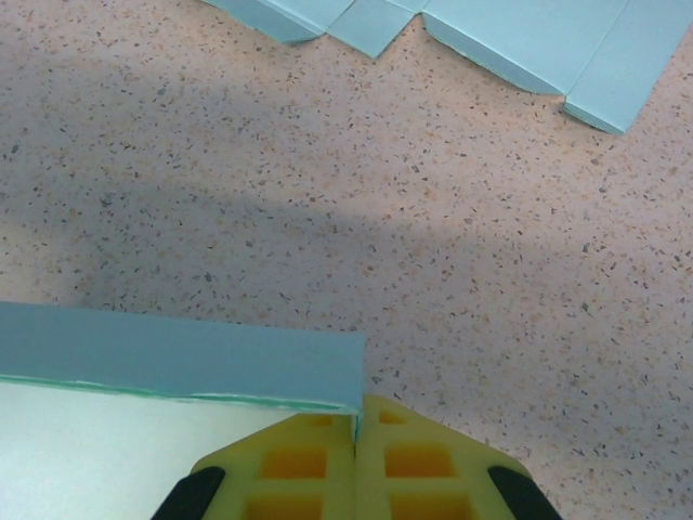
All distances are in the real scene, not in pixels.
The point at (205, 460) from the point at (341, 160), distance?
0.190 m
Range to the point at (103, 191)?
0.227 m
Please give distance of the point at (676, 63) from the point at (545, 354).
0.202 m
